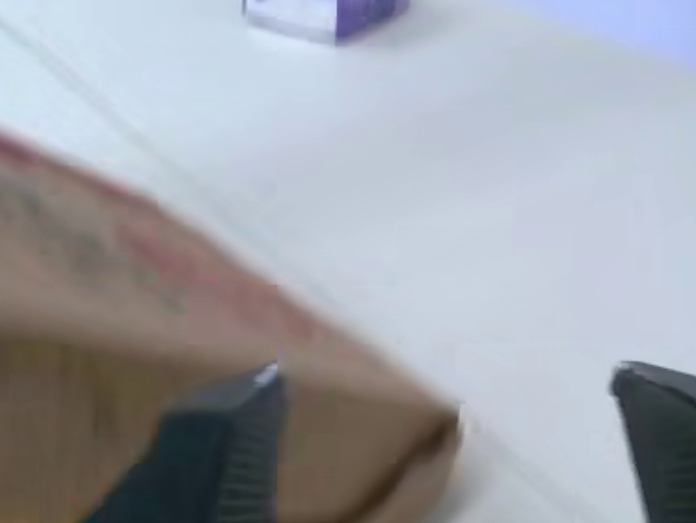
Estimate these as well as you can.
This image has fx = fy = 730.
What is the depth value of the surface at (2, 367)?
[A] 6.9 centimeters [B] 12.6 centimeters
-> B
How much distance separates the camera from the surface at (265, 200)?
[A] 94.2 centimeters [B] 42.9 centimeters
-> B
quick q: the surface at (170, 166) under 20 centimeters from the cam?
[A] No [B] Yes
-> A
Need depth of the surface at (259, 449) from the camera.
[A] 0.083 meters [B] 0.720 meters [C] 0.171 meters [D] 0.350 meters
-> A
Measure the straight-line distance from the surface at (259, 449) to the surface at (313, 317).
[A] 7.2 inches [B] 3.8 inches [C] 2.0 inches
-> A
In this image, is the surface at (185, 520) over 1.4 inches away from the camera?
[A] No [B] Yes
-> B
